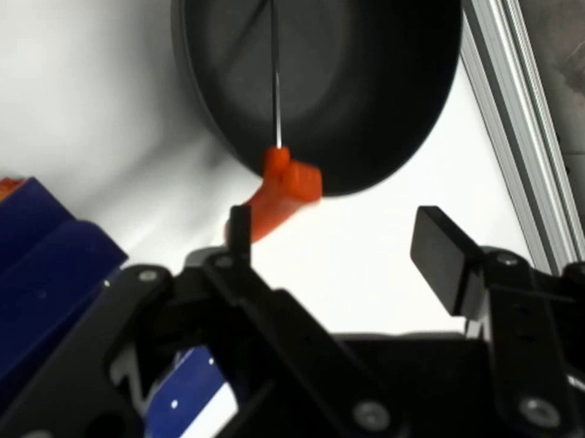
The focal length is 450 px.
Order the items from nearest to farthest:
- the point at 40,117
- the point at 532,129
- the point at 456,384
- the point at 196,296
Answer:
the point at 456,384 → the point at 196,296 → the point at 40,117 → the point at 532,129

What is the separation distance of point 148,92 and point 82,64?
0.039m

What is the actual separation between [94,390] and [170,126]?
0.222 meters

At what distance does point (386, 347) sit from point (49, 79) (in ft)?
0.749

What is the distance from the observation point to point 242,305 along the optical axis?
0.307 ft

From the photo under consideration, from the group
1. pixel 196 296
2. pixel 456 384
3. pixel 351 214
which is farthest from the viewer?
pixel 351 214

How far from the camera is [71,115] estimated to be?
24.0cm

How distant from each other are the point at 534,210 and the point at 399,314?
10.09 inches

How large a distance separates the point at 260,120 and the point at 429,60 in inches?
4.86

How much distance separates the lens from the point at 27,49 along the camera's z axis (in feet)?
0.739

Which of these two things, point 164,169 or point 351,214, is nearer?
point 164,169

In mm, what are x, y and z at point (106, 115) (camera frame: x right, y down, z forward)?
(-107, -60, 252)

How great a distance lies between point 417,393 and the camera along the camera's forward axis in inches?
3.18

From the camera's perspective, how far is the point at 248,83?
0.297m

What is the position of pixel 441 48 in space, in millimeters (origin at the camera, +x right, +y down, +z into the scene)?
(100, -115, 309)

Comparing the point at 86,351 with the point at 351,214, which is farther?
the point at 351,214

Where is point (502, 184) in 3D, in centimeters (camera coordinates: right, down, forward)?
(24.6, -4.1, 54.5)

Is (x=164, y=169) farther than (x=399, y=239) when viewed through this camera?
No

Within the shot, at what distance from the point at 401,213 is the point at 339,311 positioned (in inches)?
4.48

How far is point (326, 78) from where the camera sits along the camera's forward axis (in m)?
0.332

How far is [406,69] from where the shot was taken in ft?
1.062

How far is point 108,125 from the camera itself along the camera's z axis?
252 mm

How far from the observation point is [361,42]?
0.330m
